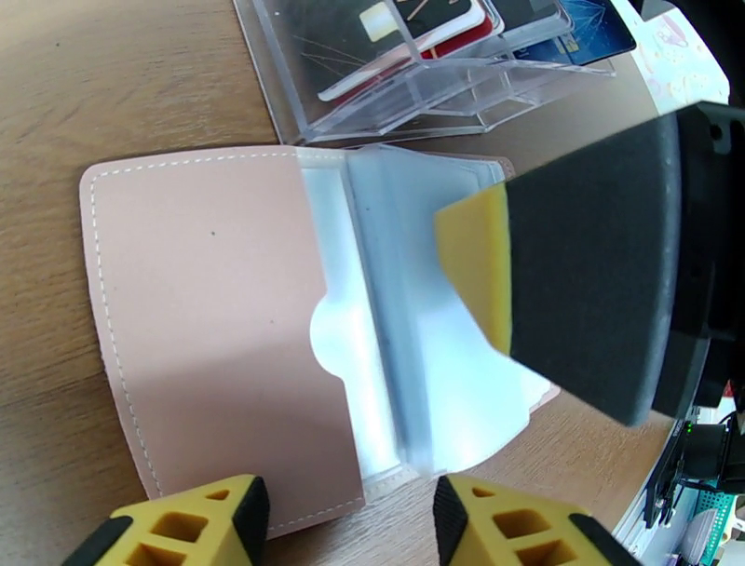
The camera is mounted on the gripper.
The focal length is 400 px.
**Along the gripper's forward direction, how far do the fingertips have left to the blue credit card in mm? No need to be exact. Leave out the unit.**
63

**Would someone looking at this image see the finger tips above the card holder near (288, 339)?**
no

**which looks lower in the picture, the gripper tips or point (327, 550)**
point (327, 550)

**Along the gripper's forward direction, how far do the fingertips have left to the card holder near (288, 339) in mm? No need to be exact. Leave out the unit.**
25

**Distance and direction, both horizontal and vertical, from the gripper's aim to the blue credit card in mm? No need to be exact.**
right by 84, up by 122

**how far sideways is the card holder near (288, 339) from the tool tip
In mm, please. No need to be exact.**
left by 19

